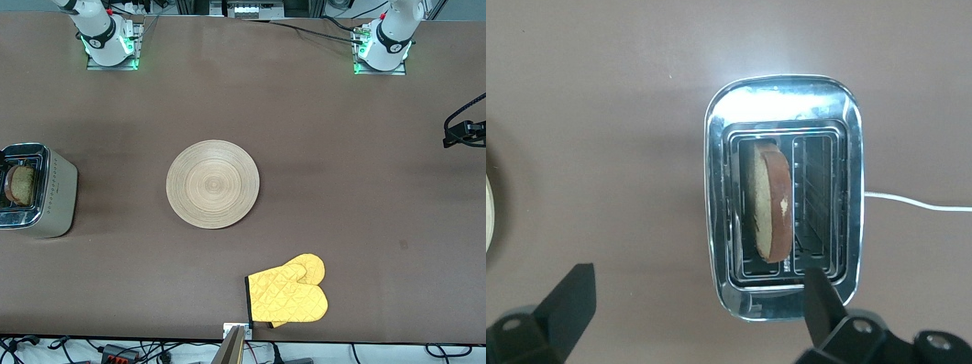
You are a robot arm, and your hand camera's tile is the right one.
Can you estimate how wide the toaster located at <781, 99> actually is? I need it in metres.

approximately 0.155 meters

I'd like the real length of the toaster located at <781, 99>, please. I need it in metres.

approximately 0.245 meters

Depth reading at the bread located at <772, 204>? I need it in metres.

approximately 0.293 meters

